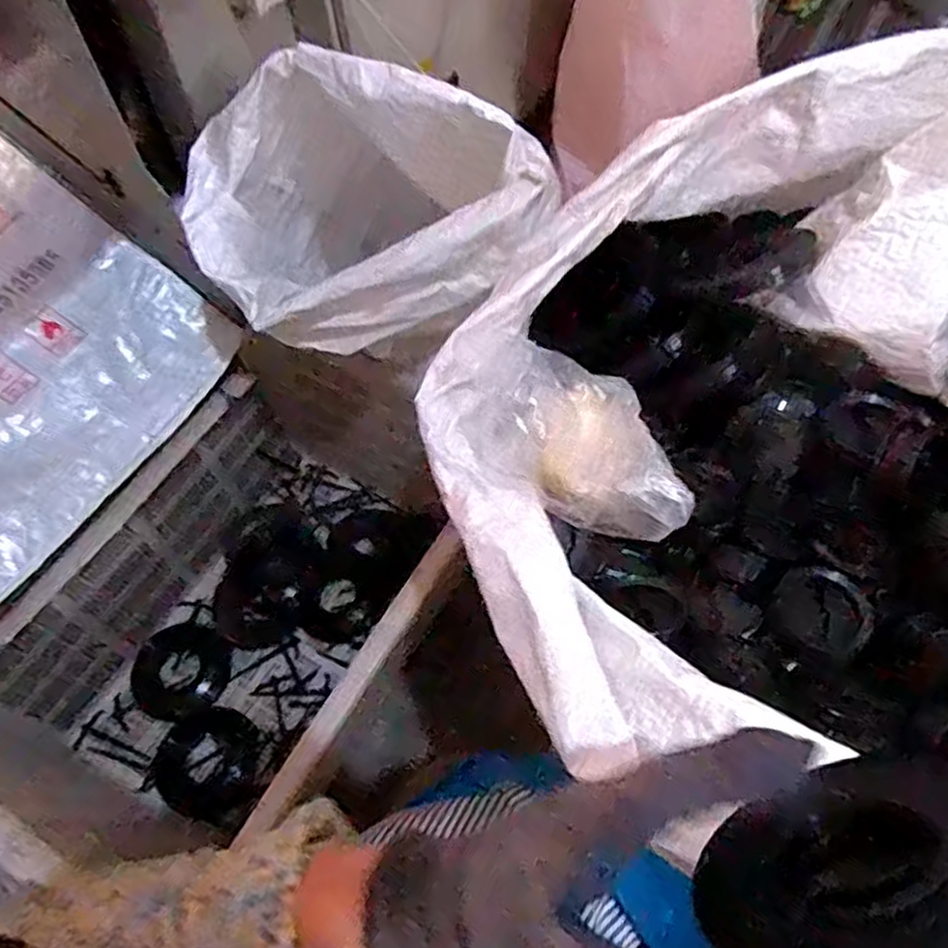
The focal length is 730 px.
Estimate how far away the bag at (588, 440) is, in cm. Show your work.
Edges: (490, 396), (694, 507)
Physical size ~ 16.6 cm
Size in the image = sqrt((694 - 490)**2 + (507 - 396)**2) = 232 px
Depth = focal length * physical size / size in the image = 730 * 16.6 / 232 = 52.2 cm
